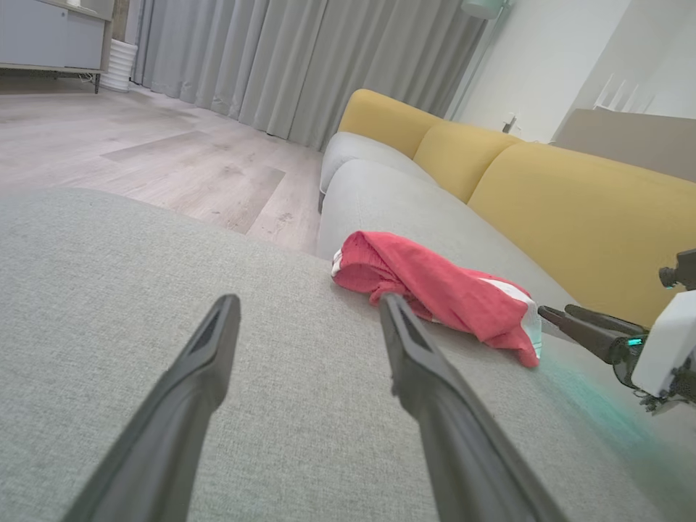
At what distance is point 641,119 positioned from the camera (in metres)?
1.359

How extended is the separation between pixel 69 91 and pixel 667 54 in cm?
324.2

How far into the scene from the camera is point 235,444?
0.176 meters

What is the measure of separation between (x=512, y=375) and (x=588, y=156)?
3.679ft

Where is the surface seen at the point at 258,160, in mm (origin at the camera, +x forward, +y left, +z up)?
(2327, 594, 666)

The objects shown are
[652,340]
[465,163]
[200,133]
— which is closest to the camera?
[652,340]

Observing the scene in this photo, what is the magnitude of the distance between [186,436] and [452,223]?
0.944 m

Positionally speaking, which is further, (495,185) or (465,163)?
(465,163)

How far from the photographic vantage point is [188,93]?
3308 mm

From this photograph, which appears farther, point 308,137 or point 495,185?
point 308,137

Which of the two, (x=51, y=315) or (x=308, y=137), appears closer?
(x=51, y=315)

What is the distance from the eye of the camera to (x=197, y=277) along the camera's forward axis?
29.0cm

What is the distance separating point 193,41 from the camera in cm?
314.6

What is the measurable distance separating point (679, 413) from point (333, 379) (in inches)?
17.40

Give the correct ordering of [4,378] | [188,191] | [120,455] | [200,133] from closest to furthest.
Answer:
[120,455]
[4,378]
[188,191]
[200,133]

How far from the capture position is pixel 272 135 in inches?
136.99

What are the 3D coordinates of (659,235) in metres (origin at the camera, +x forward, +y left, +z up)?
(0.788, -0.643, 0.053)

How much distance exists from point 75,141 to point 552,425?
1898 mm

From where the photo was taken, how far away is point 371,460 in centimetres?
19.9

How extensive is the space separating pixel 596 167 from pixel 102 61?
286.7cm

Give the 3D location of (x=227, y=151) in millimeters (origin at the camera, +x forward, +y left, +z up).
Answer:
(2274, 789, 720)

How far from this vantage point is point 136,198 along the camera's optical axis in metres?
1.192

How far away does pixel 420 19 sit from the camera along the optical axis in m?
3.221
